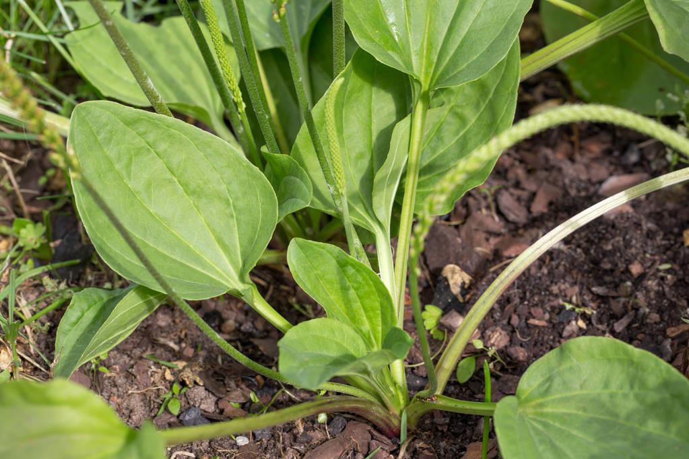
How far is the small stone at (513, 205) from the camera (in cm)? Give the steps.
Edges: (497, 192), (526, 222)
Real size ≈ 2.5 cm
Size in the image = √((526 - 497)² + (222 - 192)²) = 42 px
Focal length ≈ 1580 px
Depth = focal length · real size / size in the image = 1580 · 2.5 / 42 = 94.0 cm
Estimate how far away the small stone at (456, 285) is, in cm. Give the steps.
Edges: (442, 268), (467, 288)
Real size ≈ 1.8 cm
Size in the image = √((467 - 442)² + (288 - 268)²) = 32 px
Depth = focal length · real size / size in the image = 1580 · 1.8 / 32 = 88.9 cm
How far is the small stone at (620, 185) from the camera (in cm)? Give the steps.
Edges: (599, 193), (646, 173)
Real size ≈ 3.1 cm
Size in the image = √((646 - 599)² + (193 - 173)²) = 51 px
Depth = focal length · real size / size in the image = 1580 · 3.1 / 51 = 96.0 cm
